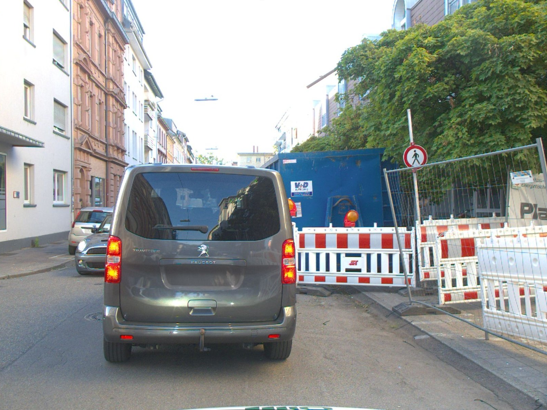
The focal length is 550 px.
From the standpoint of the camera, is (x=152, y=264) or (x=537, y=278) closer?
(x=152, y=264)

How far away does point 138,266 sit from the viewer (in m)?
4.87

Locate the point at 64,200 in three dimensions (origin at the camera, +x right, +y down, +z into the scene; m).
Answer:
(-9.36, -0.22, 24.41)

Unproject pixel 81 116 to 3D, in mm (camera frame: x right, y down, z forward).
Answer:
(-9479, -4166, 27025)

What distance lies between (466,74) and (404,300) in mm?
4005

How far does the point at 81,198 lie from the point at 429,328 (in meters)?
23.4

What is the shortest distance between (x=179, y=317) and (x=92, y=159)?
84.5 ft

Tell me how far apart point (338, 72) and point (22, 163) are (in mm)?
12203

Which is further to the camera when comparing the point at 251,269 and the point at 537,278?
the point at 537,278

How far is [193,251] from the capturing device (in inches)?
194

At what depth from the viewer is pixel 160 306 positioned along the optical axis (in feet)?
16.0

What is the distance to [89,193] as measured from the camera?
27.3 m

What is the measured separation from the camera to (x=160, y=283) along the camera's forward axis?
4.90 meters

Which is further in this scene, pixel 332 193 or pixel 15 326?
pixel 332 193

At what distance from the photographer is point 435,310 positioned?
7.73 metres

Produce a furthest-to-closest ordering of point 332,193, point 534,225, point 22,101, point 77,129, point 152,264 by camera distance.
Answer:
point 77,129, point 22,101, point 332,193, point 534,225, point 152,264

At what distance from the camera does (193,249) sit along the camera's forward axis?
4.92 m

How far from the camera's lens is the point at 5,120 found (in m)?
17.3

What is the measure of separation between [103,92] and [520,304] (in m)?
29.3

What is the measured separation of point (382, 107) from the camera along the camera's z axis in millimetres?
11420

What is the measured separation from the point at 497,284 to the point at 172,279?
3618 millimetres

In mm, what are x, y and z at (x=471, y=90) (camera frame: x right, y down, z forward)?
(3605, -2002, 10151)

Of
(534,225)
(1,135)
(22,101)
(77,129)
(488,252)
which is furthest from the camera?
(77,129)
